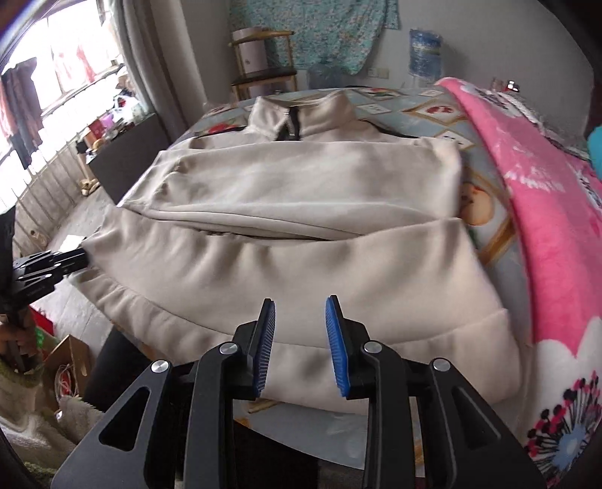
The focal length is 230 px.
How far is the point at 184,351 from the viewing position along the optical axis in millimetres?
134

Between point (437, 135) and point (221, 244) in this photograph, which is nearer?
point (221, 244)

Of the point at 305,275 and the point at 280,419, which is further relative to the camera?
the point at 305,275

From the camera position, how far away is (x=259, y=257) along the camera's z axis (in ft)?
0.627

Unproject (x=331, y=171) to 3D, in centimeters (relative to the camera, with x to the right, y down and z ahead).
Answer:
(3.6, -8.6, 24.6)

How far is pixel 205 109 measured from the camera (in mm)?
1307

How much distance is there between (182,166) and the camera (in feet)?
1.018

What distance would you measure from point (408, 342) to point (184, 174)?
0.339m

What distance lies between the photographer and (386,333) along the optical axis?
139 millimetres

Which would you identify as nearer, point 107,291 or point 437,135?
point 107,291

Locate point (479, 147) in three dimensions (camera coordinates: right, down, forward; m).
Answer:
(0.291, -0.163, 0.258)

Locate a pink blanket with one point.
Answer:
(546,210)

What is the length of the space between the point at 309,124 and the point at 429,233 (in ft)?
0.836

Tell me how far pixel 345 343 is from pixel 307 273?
9.9cm

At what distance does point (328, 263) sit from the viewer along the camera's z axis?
0.182m

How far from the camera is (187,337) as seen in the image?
0.453 feet

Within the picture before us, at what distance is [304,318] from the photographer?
15.9cm

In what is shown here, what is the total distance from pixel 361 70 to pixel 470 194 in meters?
1.874
